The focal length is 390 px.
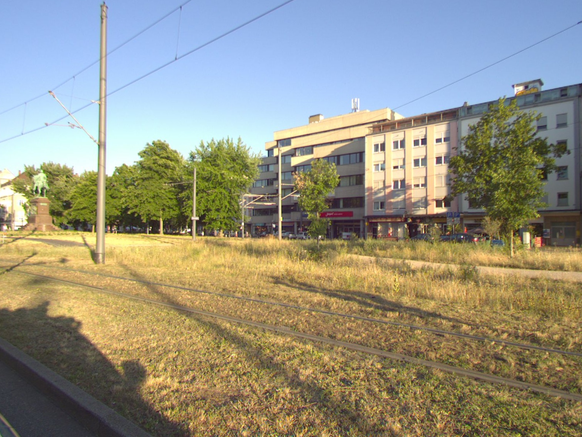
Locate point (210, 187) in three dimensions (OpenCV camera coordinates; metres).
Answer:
(-12.38, -4.61, 59.39)

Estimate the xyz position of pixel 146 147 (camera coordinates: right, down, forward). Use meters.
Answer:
(-25.12, -12.10, 67.19)

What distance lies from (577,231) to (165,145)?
195 ft

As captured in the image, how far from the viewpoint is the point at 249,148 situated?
210 ft

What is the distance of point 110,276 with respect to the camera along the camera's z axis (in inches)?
521

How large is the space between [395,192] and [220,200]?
88.8 feet

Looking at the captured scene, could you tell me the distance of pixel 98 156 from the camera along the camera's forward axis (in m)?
17.0

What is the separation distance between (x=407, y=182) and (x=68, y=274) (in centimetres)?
5018

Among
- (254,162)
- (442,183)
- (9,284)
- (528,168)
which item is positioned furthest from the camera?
(254,162)

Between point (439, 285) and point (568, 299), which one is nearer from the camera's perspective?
point (568, 299)

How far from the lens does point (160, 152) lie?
66.2 metres

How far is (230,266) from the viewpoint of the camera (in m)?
16.2

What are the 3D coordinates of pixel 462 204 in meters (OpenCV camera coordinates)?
(22.77, -1.84, 51.41)

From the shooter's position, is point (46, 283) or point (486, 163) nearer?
point (46, 283)

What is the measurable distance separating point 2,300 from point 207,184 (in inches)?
2074

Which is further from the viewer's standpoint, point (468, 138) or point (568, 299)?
point (468, 138)

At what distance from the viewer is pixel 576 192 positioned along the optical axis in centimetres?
4318

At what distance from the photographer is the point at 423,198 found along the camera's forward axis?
55.1 metres

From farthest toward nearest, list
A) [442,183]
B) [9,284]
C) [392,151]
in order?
1. [392,151]
2. [442,183]
3. [9,284]

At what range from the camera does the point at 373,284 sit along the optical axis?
10865 millimetres

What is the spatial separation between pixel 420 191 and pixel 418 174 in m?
2.55

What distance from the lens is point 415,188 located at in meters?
55.9

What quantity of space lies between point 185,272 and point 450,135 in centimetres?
4826
